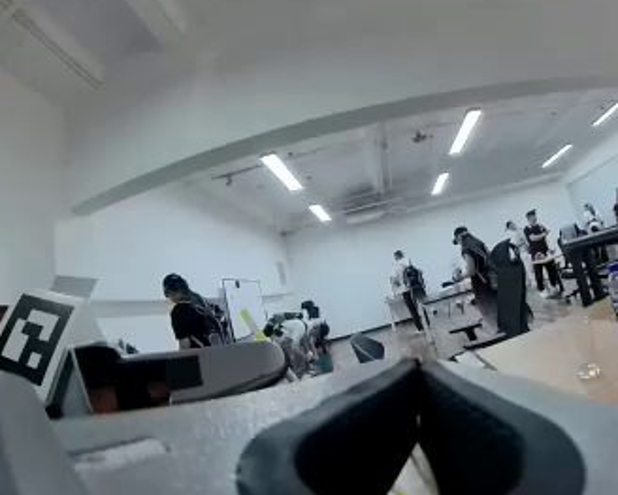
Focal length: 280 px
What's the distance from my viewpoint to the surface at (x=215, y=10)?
approx. 2.14 meters
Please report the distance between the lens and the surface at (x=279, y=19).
approx. 1.94 meters
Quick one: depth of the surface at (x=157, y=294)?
approx. 3.41 meters
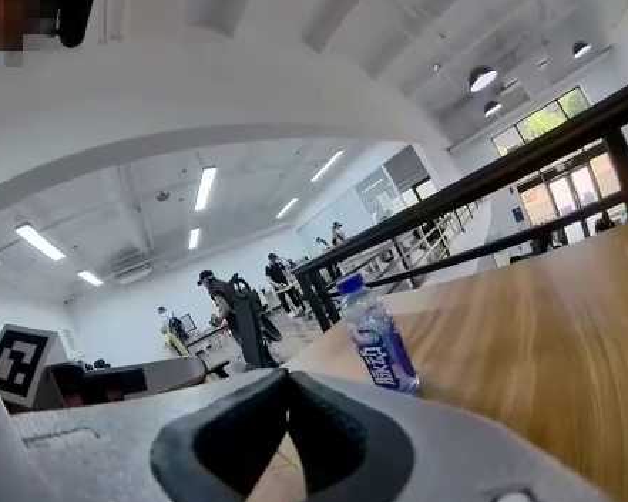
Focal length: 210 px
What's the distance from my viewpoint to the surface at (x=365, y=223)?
approx. 5.41 meters
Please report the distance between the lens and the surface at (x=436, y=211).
approx. 0.74 meters
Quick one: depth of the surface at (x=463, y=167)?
approx. 5.19 meters
